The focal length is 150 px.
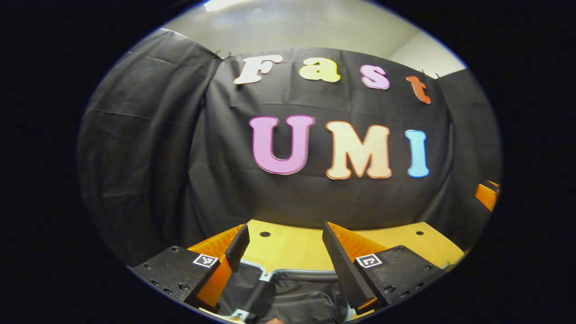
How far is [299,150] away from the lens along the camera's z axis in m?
0.642

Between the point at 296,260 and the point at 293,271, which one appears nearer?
the point at 293,271

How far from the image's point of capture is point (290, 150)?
2.172 ft

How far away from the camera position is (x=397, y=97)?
1.819 feet

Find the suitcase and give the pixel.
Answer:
(288, 292)

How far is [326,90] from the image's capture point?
62.5 centimetres

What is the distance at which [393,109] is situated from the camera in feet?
1.848

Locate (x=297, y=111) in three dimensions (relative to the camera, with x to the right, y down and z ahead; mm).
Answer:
(46, -292, 648)

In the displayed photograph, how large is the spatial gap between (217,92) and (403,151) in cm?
112.6

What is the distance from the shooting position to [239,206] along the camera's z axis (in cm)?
74.9

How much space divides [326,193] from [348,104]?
0.503m

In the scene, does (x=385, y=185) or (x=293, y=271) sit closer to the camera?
(x=293, y=271)

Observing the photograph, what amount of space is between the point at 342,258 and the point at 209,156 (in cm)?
84.5

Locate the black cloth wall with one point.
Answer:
(148, 157)

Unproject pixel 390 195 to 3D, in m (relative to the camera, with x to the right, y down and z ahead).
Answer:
(0.522, 0.174, 0.583)

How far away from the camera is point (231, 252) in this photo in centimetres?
8.2

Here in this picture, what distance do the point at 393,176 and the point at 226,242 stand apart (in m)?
0.751

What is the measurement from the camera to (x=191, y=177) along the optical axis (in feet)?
2.399
